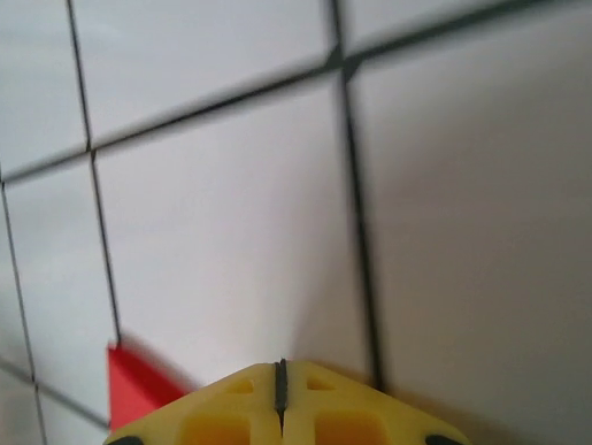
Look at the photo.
Estimate the distance between the camera and the spot at 584,315.
[a] 12 cm
[b] 6 cm
[c] 41 cm
[d] 22 cm
[b] 6 cm
is the spot at 552,53 closer than 8 cm to the camera
[a] No
[b] Yes
[b] Yes
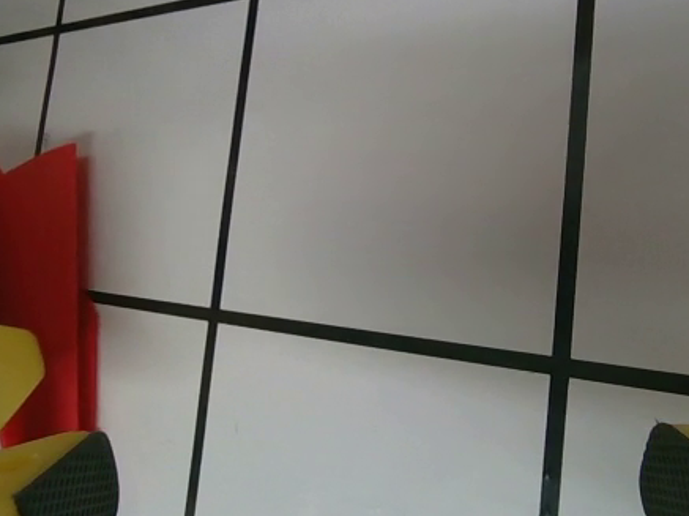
Estimate the distance between the camera and the spot at 32,436.
[a] 22 cm
[b] 11 cm
[a] 22 cm
is the spot at 230,343 closer than 30 cm to the camera
[a] Yes
[b] No
[a] Yes
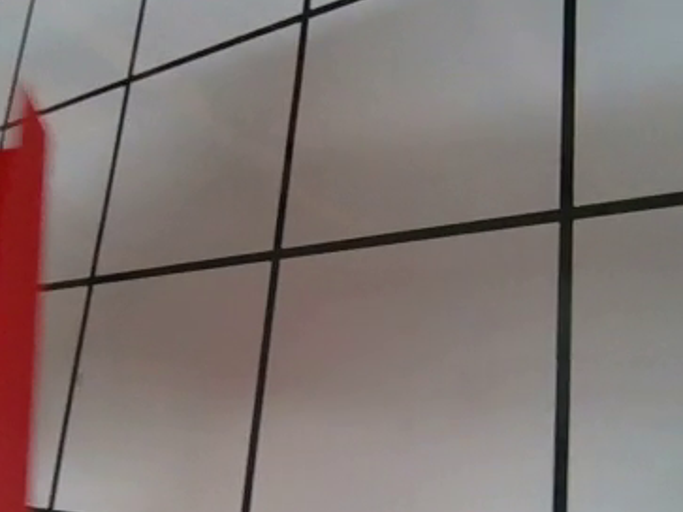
Estimate the distance between the camera and the spot at 388,496.
[a] 31 cm
[b] 15 cm
[c] 10 cm
[d] 21 cm
[d] 21 cm
is the spot at 362,262 closer than 57 cm to the camera
[a] No
[b] Yes
[b] Yes
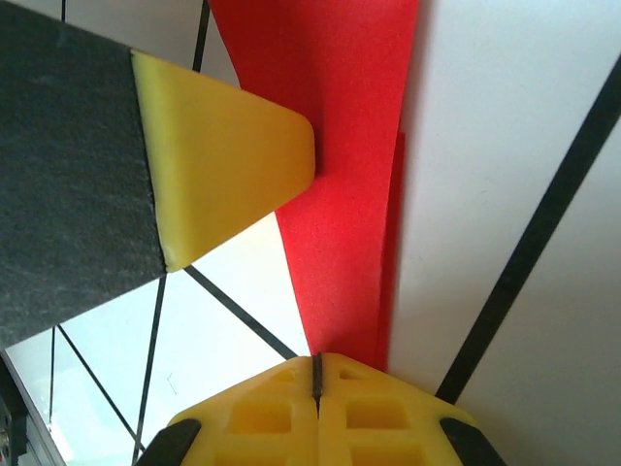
Estimate the distance between the camera and the spot at 225,35.
[a] 10 cm
[b] 19 cm
[a] 10 cm
is the spot at 308,371 closer than 10 cm to the camera
[a] Yes
[b] No
[a] Yes
